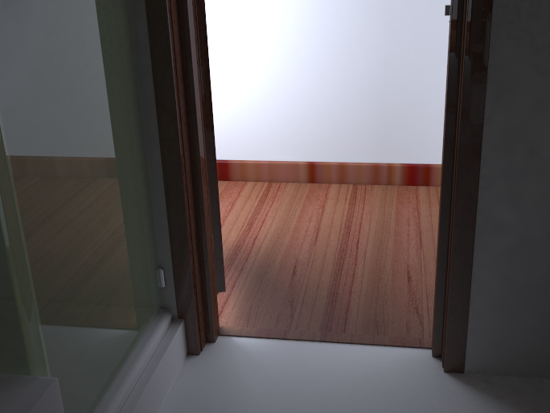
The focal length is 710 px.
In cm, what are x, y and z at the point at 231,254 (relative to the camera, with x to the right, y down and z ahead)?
(-18, 20, 289)

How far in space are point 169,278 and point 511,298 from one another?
0.99 metres

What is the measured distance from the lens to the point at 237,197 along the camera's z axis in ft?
11.4

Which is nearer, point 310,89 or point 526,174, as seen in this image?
point 526,174

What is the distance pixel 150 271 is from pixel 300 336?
0.56 meters

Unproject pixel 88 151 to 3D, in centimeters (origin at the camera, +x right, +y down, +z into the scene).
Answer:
(-43, -12, 163)

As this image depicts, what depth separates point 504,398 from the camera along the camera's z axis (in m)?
1.98

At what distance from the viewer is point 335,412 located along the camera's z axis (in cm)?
195

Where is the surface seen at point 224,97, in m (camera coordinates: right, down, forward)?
(-0.25, -0.54, 3.56)

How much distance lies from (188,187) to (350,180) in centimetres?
166

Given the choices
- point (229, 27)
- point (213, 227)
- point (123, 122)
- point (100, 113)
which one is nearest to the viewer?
point (100, 113)

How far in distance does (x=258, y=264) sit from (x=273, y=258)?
75mm

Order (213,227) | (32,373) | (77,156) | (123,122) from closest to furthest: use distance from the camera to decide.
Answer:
(32,373), (77,156), (123,122), (213,227)

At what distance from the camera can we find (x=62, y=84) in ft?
4.91

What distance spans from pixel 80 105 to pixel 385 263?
5.02 ft

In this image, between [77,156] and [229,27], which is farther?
[229,27]

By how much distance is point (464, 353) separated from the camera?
2069 mm

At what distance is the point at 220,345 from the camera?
228 cm

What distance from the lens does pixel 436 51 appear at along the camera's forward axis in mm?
3303

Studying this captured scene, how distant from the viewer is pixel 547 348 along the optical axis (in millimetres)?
2017

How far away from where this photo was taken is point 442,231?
2.02 meters

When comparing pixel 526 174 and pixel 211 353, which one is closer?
pixel 526 174

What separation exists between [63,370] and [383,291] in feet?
4.37
